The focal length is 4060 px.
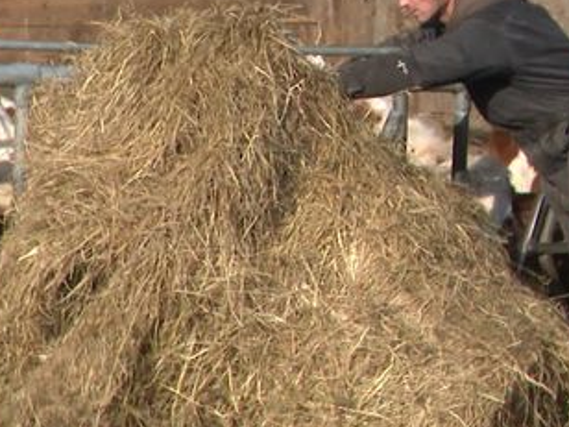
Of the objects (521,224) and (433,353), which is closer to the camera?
(433,353)

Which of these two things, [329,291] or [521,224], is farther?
[521,224]

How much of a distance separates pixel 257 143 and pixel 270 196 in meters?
0.15

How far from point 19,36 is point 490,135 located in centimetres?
427

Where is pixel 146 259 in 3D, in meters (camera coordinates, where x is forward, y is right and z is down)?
(10.17, -0.35, 0.12)

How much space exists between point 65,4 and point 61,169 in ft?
34.2

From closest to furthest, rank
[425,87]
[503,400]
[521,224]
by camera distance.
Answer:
[503,400], [425,87], [521,224]

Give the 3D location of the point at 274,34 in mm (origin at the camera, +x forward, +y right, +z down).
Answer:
(10949, -27, -484)

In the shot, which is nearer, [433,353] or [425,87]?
[433,353]

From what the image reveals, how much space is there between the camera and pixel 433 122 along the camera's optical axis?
1734cm

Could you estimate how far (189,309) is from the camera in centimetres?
1015

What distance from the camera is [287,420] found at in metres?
9.96

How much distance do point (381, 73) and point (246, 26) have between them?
69 centimetres

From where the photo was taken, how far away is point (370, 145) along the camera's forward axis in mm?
11023

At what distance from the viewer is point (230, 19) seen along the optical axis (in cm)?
1090

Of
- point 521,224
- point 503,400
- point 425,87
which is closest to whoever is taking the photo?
point 503,400

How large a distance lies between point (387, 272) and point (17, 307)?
0.95m

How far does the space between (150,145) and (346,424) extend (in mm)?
1109

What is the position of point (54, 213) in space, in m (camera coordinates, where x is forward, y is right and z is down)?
(10.51, -0.60, 0.00)

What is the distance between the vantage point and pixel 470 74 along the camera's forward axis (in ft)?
38.7

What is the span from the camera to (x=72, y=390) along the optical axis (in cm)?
1009

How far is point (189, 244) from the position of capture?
33.6 feet

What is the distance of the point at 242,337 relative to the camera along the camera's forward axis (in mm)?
10117
